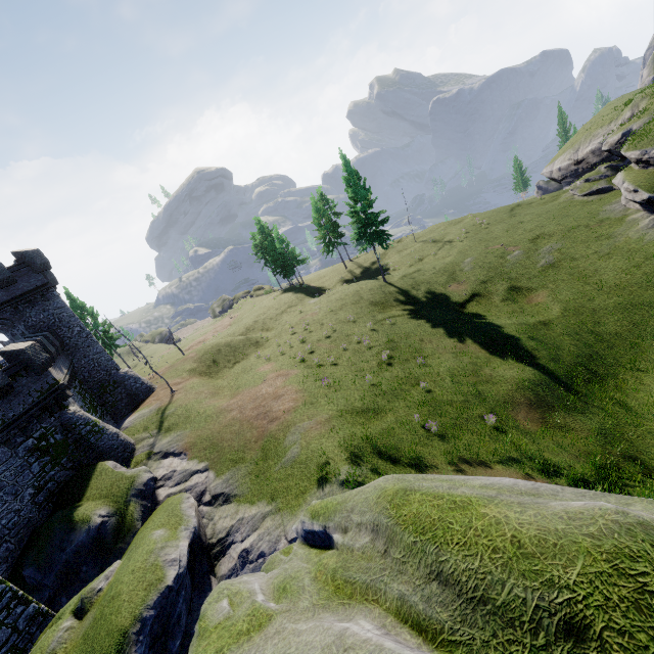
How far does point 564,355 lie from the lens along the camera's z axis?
73.4ft

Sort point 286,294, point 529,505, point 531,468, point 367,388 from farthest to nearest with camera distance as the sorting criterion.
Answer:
point 286,294 > point 367,388 > point 531,468 > point 529,505

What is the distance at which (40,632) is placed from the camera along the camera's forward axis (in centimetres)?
1345

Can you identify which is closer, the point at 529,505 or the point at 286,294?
the point at 529,505

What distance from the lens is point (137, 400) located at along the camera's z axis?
103ft

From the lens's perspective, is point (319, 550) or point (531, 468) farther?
point (531, 468)

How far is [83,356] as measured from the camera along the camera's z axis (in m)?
29.6

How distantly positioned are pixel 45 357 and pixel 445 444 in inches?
977

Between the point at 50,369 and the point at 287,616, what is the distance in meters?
26.0

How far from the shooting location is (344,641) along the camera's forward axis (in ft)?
6.51

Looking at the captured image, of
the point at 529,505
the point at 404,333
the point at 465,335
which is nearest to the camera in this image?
the point at 529,505

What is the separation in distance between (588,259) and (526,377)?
15.9 meters

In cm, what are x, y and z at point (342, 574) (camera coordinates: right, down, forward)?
(16, 250, 330)

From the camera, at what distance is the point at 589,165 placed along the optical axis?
1666 inches

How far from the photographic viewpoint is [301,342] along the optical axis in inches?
1257

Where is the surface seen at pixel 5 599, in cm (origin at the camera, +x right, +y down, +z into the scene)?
(-1264, 1071, 1286)

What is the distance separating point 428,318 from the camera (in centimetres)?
3053

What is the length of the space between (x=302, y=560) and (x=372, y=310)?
31107 mm

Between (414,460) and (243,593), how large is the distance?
11858 mm

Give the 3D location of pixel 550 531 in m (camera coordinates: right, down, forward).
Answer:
(1.33, 1.22, 1.95)

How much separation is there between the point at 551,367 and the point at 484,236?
24387 mm

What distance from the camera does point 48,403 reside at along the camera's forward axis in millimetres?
20719
